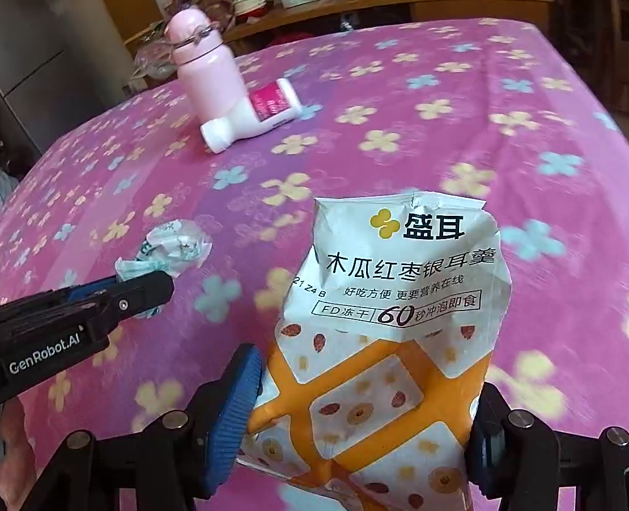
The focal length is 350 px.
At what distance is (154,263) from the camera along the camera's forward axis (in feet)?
0.62

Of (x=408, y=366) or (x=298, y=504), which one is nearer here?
(x=408, y=366)

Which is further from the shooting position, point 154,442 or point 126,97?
point 126,97

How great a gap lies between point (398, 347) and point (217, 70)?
0.37 m

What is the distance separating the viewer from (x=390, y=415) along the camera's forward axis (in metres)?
0.08

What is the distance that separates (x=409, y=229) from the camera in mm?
134

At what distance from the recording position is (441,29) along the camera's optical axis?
0.49 meters

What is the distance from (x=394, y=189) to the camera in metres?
0.26

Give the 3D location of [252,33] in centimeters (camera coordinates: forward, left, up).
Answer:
(119.6, 26.7, 89.6)

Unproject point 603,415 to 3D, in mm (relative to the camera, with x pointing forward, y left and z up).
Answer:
(117, -144, -81)

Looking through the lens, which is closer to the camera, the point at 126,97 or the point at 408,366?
the point at 408,366

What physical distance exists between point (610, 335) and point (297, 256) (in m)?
0.21

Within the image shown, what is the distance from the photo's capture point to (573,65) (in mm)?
1092

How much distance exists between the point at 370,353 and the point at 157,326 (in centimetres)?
20.1

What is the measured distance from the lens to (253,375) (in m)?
0.10

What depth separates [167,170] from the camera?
41.1 centimetres

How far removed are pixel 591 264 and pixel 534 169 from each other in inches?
3.85

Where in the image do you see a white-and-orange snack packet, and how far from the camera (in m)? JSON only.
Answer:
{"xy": [389, 348], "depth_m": 0.103}
